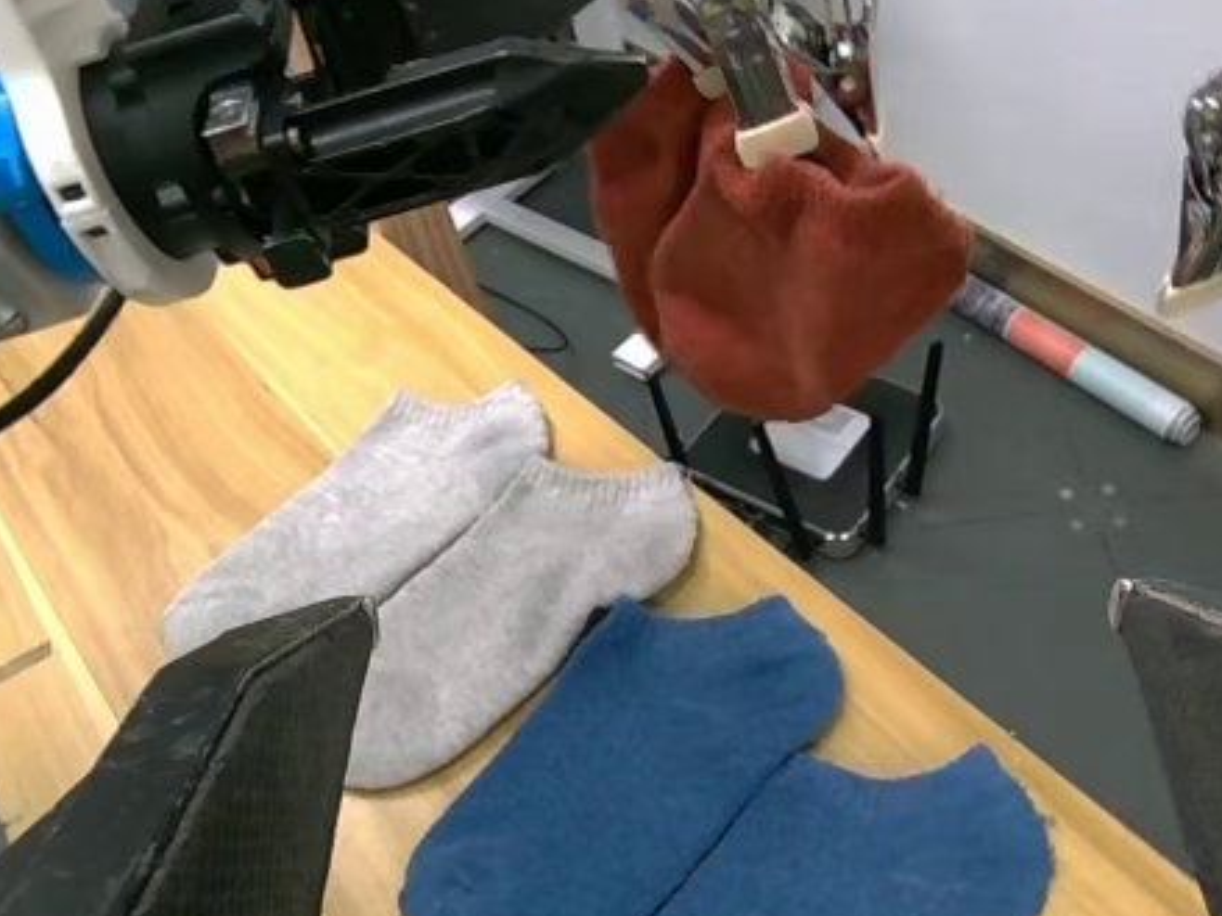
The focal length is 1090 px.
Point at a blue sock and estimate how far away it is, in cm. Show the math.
Pixel: (669, 719)
Edges: (529, 718), (691, 871)
Apparent span = √((691 − 529)² + (871 − 718)²) = 223 px
Actual span ≈ 7.5 cm
Depth = focal length × actual span / apparent span = 1090 × 7.5 / 223 = 36.7 cm
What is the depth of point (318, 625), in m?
0.094
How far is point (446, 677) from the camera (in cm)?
39.1
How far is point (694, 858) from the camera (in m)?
0.337
